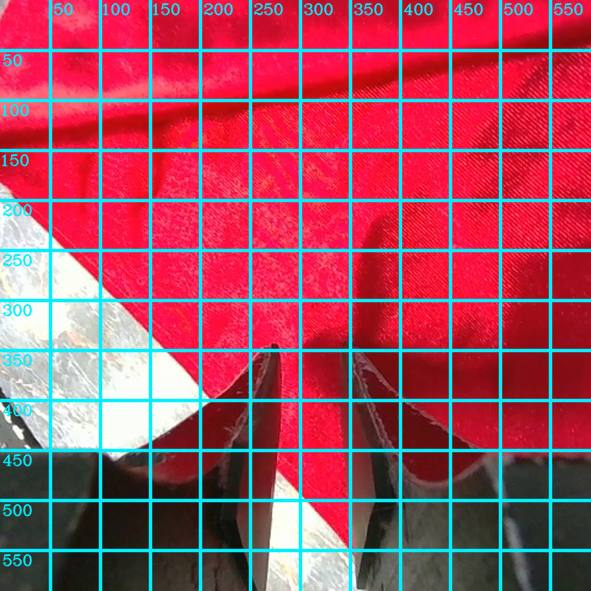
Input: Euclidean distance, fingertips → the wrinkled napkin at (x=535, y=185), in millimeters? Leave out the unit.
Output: 73
